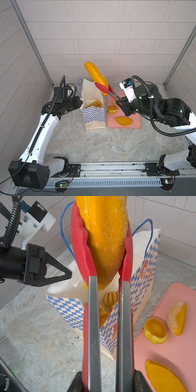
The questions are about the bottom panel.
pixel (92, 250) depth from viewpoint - 11.4 cm
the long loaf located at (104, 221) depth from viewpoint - 10.6 cm
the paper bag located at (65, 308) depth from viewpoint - 34.0 cm
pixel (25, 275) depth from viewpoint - 27.3 cm
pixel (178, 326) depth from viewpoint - 44.7 cm
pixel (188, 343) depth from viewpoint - 46.2 cm
